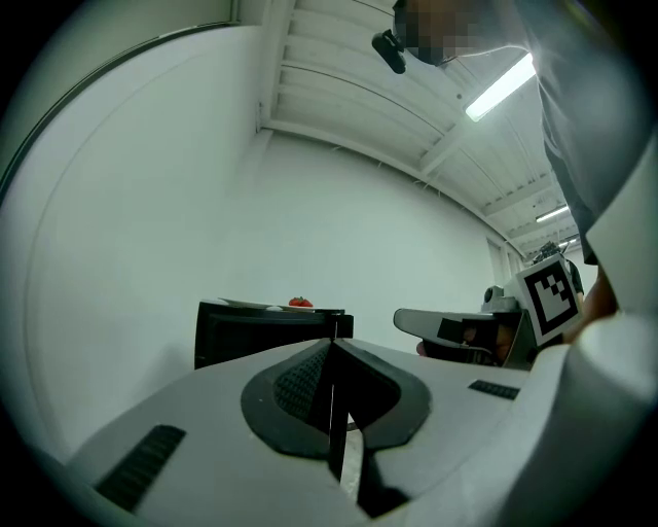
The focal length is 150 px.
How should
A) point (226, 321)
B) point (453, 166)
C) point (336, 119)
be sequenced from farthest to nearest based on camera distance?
point (453, 166) → point (336, 119) → point (226, 321)

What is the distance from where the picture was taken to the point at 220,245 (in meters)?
0.947

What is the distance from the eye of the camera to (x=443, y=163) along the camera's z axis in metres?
1.643

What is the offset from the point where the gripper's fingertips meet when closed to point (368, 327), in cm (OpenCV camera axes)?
(31.1, 49.8, 111.1)

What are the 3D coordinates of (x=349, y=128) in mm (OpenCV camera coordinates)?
(215, -1543, 1454)

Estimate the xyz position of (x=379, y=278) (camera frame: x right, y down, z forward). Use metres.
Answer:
(0.448, 0.149, 1.362)

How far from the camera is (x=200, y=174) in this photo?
2.058 ft

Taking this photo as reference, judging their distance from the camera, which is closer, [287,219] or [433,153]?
[287,219]

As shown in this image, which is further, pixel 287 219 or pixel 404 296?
pixel 404 296

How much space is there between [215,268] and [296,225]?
68.2 cm

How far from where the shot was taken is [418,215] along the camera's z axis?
174.0 cm

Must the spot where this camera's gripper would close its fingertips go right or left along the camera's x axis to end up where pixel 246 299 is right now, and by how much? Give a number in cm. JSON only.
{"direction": "left", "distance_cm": 58.6}

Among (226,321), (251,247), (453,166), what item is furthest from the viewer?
(453,166)

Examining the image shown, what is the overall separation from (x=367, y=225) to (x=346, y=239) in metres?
0.281

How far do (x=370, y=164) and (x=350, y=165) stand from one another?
0.317 metres

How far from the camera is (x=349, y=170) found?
156.4 centimetres

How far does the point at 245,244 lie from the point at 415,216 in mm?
1844

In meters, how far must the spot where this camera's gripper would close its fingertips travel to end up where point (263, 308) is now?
0.287

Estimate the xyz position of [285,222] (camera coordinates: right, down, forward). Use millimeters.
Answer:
(-362, -316, 1202)

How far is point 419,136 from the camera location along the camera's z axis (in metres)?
1.409

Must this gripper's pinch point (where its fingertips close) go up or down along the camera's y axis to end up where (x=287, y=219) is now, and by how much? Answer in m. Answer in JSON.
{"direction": "up", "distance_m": 0.398}

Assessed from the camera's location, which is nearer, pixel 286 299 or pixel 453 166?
pixel 286 299

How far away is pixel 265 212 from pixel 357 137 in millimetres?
1394

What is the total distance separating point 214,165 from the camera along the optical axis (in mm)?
728

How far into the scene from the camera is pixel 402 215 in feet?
5.388

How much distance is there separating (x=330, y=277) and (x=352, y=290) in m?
0.213

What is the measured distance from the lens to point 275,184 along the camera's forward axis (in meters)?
1.248
